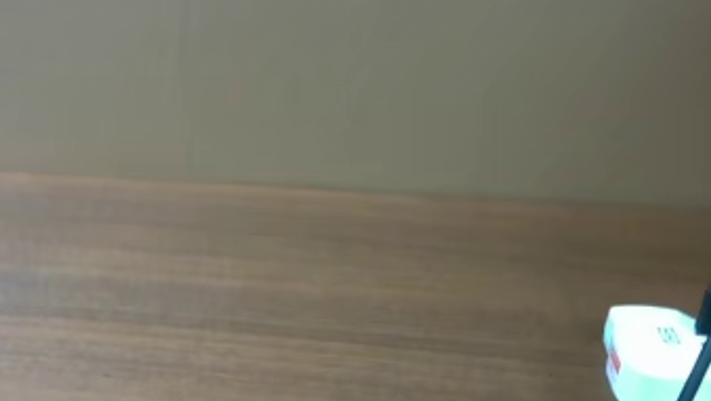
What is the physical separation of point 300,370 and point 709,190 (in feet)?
1.41

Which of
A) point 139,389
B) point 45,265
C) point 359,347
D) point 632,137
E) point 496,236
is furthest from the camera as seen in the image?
point 632,137

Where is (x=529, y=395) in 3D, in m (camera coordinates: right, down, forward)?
(0.100, 0.112, 0.384)

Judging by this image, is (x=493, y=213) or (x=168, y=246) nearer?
(x=168, y=246)

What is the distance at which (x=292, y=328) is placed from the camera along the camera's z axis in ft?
1.46

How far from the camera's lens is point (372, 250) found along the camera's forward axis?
540 mm

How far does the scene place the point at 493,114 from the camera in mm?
605

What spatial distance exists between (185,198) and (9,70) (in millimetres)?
204

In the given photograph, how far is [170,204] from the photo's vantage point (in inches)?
24.21

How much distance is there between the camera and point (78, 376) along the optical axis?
399 millimetres

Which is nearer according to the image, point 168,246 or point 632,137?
point 168,246

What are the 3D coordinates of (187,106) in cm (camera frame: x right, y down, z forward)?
(-15.4, -8.7, 63.3)

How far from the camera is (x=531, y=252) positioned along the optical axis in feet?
1.77

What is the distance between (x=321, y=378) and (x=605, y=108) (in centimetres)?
36.1

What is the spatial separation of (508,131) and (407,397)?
0.31 metres

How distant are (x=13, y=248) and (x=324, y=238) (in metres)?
0.24

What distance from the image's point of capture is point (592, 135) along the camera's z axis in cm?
60.4

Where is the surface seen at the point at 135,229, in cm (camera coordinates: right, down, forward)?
(-18.1, 2.5, 56.8)

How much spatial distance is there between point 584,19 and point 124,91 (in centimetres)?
41.2

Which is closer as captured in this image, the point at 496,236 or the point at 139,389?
the point at 139,389

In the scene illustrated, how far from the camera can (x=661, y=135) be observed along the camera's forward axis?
23.52 inches

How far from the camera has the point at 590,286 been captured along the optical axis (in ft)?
1.62

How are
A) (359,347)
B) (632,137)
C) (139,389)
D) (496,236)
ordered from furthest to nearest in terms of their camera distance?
(632,137)
(496,236)
(359,347)
(139,389)
